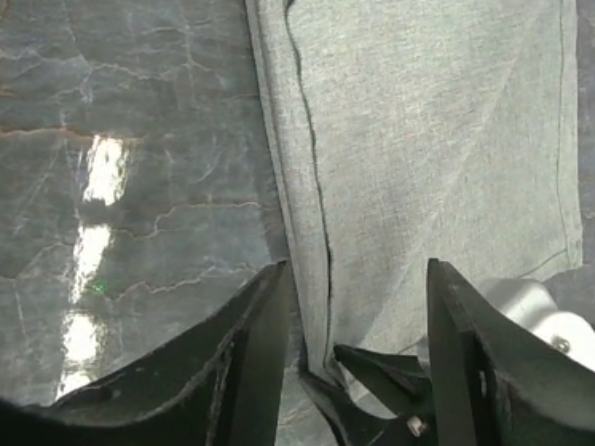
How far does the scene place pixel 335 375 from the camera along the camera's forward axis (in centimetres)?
34.4

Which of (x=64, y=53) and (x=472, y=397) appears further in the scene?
(x=64, y=53)

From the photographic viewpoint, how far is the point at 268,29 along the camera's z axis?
0.276 metres

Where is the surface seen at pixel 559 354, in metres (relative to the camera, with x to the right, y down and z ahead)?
(0.039, 0.020, 0.090)

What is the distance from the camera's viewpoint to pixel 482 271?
408 millimetres

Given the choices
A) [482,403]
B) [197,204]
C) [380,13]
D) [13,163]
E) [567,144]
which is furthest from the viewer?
[567,144]

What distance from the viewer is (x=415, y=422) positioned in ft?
0.759

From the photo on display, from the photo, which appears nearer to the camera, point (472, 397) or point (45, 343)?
point (472, 397)

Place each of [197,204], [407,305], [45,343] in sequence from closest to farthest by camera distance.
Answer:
[45,343] < [197,204] < [407,305]

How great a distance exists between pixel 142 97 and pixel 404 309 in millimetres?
197

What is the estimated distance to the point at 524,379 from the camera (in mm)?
79

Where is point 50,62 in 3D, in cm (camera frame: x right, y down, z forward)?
(-9.1, -6.0, 23.9)

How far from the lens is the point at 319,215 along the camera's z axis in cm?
32.3

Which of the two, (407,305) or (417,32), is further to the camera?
(407,305)

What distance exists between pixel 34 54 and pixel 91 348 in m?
0.120

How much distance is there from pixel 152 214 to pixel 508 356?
0.209 meters

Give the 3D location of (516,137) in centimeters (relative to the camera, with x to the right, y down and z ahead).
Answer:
(14.4, -5.6, 39.9)

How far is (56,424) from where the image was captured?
44mm

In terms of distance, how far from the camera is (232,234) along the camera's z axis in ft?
0.978

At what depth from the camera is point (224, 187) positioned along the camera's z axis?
0.290 meters

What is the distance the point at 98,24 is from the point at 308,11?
9.6 centimetres

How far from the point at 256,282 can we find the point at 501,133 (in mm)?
302

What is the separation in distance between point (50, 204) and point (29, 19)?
6.9 centimetres
